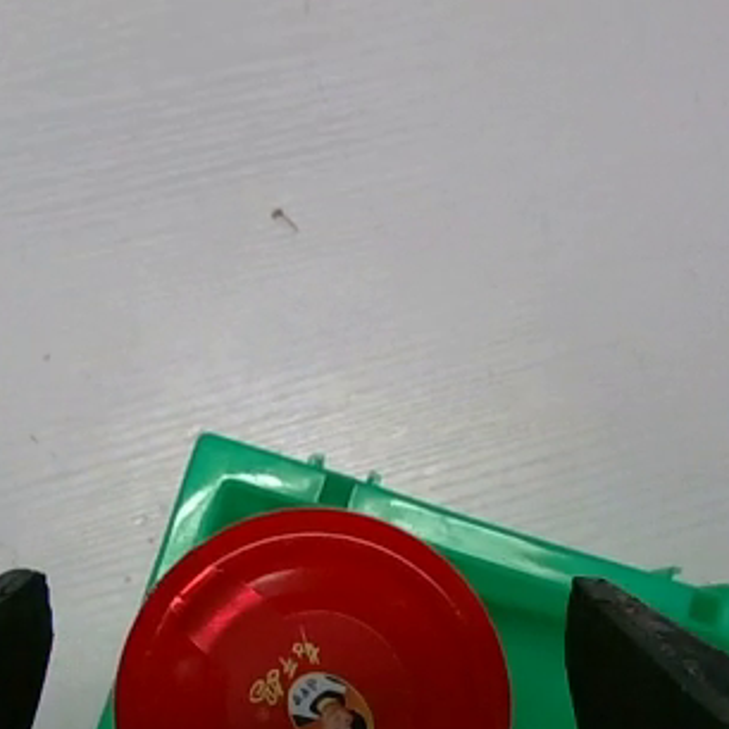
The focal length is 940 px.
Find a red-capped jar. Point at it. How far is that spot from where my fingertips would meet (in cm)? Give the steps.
Where the fingertips would meet: pixel (303, 593), depth ≈ 14.9 cm
Red-capped jar: pixel (310, 699), depth ≈ 15.4 cm
Forward = object depth − fingertip depth = 15.4 − 14.9 = 0.5 cm
Right of the fingertips ≈ 0.1 cm
Down from the fingertips ≈ 1.8 cm
Straight-line distance = √(forward² + right² + down²) = √(0.5² + 0.1² + 1.8²) = 1.9 cm
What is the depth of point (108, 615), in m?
0.291
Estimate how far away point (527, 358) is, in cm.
30.2
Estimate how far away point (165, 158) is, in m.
0.310
